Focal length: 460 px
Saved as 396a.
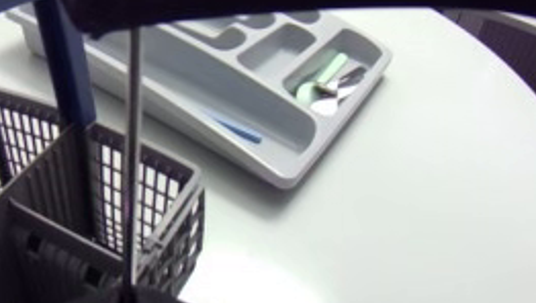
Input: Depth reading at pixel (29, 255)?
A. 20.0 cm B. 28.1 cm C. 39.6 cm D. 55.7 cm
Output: A
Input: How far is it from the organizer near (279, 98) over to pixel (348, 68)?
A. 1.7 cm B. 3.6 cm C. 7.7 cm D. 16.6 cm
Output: D
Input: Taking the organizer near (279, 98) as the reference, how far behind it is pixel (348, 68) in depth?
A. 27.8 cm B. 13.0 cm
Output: B
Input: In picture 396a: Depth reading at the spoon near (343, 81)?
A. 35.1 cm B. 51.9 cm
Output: B
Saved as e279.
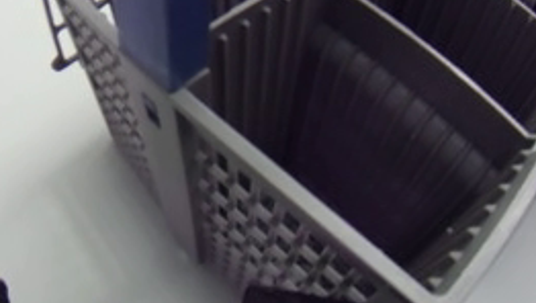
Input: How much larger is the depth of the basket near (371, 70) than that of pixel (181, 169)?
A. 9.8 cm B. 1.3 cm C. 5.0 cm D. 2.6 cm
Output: D
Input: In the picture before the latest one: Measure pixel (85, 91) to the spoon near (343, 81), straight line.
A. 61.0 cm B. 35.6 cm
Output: B
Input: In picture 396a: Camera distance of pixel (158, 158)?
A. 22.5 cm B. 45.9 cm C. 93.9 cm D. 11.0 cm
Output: A
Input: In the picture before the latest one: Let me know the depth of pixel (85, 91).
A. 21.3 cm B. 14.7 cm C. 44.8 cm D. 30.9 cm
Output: A
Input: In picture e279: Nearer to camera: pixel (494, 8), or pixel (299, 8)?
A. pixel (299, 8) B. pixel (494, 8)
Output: A
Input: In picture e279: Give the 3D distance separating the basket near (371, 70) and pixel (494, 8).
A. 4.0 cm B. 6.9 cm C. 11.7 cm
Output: B
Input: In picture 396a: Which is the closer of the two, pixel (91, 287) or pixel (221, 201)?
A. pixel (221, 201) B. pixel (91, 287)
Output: B
